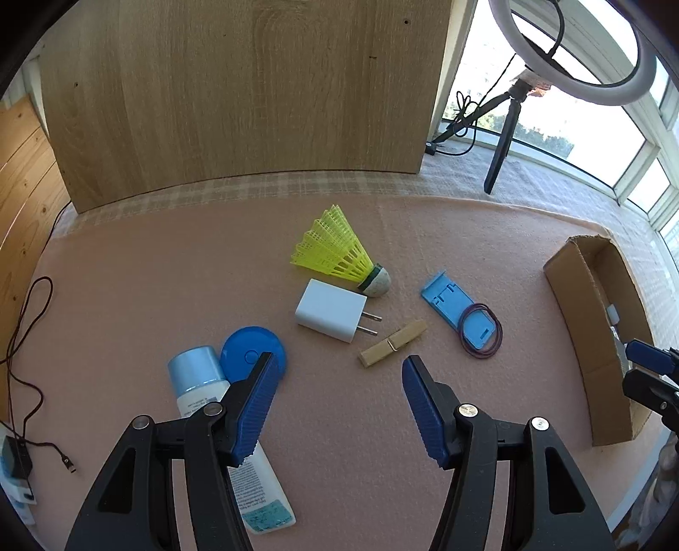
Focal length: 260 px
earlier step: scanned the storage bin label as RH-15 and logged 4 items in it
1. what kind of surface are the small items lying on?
they're on a flat surface with a plain pinkish-brown covering.
2. Estimate the camera's range to the white charger plug near (x=333, y=310). I need it in cm. Format: JSON
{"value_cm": 19.3}
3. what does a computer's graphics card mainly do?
it handles drawing images and video for the screen.
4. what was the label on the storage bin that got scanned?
the storage bin label was RH-15.
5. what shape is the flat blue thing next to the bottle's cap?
it's round, like a disc.
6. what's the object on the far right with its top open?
a cardboard box
7. Is the wooden clothespin near (x=393, y=342) located more distant from the camera compared to the spot at pixel (x=503, y=109)? Format: JSON
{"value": false}
8. How much deeper does the wooden board near (x=238, y=98) sit in the image than the white tube near (x=259, y=489) in cm? Format: JSON
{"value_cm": 9.1}
